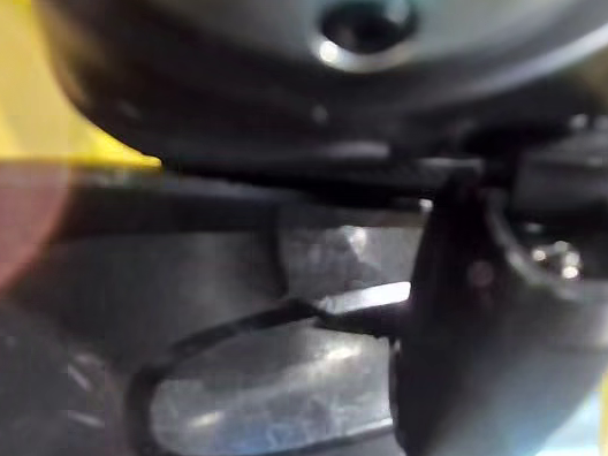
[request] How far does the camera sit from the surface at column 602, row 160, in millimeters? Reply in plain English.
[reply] The surface at column 602, row 160 has a depth from the camera of 57 mm.
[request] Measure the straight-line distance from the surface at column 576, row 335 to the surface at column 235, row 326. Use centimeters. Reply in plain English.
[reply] The segment joining the surface at column 576, row 335 and the surface at column 235, row 326 has a length of 10.2 cm.
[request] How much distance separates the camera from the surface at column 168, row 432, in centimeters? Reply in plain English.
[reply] Relative to the camera, the surface at column 168, row 432 sits at a depth of 13.0 cm.
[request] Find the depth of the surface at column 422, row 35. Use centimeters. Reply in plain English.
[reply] Measured from the camera, the surface at column 422, row 35 is 5.3 cm away.
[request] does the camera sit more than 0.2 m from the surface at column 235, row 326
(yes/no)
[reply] no
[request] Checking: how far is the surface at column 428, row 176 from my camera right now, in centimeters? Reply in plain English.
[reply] In this image, the depth of the surface at column 428, row 176 is roughly 6.9 cm.
